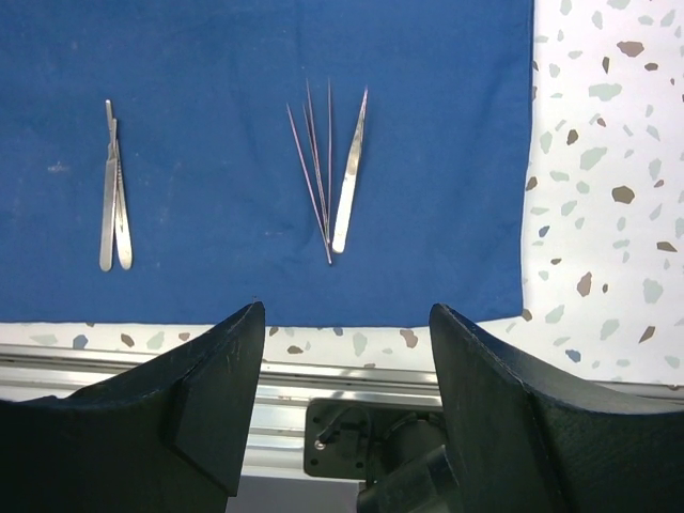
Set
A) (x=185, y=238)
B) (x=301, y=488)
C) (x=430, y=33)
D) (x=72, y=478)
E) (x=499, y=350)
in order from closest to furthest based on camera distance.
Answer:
(x=72, y=478) < (x=499, y=350) < (x=430, y=33) < (x=185, y=238) < (x=301, y=488)

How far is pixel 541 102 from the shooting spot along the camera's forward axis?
336 millimetres

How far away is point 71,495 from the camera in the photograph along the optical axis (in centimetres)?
5.2

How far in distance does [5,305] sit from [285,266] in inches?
9.76

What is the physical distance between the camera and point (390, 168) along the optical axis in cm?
34.1

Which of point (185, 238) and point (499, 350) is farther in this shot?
point (185, 238)

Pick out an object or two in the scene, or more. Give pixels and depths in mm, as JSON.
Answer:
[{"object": "speckled desk", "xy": [609, 160], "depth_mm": 343}]

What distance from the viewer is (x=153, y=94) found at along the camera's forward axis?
33.1cm

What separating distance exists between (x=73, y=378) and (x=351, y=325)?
10.03 inches

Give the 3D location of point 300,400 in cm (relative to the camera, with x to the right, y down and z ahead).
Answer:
(-4.5, 12.3, 37.7)

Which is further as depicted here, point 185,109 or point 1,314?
point 1,314

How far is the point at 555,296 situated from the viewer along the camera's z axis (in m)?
0.360

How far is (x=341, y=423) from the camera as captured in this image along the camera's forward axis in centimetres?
36.8

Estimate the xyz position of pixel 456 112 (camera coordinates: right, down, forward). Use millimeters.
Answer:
(85, -120, 334)

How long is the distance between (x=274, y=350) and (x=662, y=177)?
1.174 ft

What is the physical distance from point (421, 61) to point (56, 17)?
286 mm

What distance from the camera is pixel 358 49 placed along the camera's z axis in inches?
12.87

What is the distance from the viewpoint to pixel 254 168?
1.114 ft
